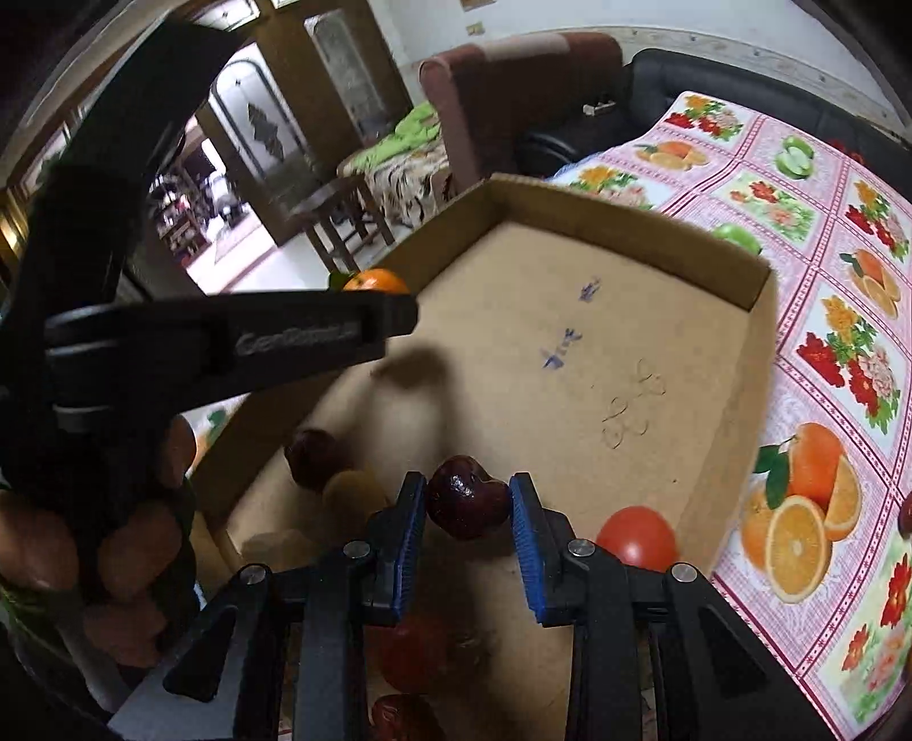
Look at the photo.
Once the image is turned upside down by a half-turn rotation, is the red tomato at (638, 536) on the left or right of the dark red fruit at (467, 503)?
left
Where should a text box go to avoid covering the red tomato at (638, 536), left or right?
left
